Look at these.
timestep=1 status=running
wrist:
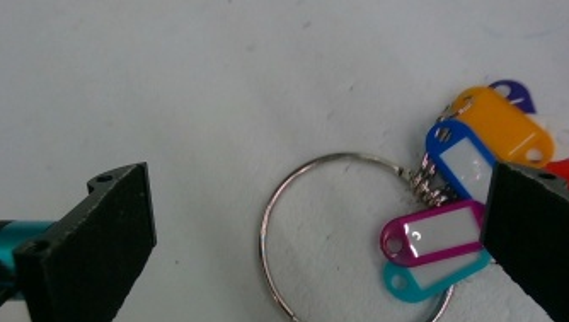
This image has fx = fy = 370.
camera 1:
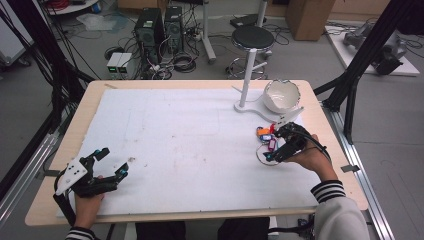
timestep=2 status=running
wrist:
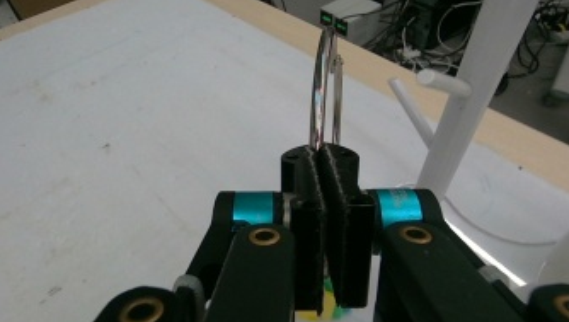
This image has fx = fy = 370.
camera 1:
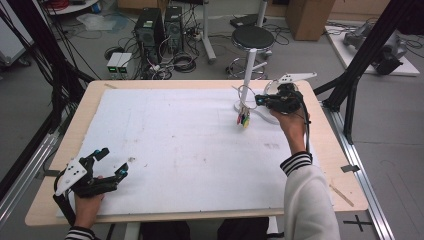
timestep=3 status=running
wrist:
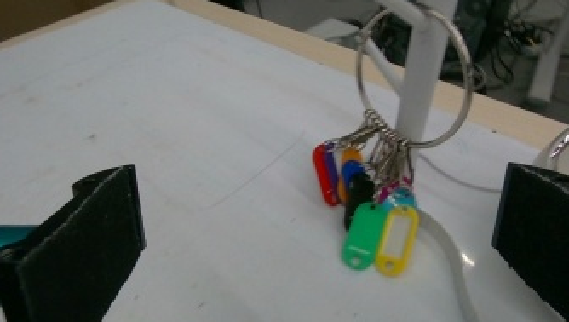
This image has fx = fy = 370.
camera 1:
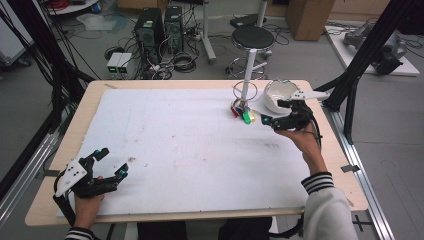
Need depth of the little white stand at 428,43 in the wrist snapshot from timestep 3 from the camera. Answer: 205 millimeters
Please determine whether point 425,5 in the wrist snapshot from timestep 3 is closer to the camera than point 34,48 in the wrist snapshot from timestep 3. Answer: yes
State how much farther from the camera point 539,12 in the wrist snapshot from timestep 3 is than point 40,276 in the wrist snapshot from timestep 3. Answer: 1938 millimeters
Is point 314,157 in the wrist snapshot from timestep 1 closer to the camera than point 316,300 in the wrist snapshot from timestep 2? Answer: no
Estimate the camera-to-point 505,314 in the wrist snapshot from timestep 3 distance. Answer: 204 millimeters
